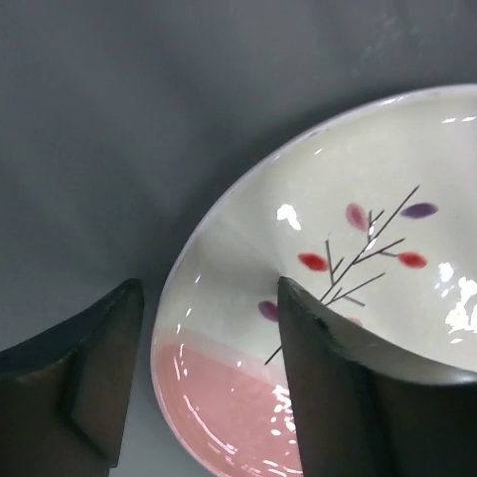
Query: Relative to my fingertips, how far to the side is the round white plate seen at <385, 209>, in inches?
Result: right 2.5 inches
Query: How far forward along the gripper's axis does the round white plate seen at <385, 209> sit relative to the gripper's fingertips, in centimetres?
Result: 1.8 centimetres
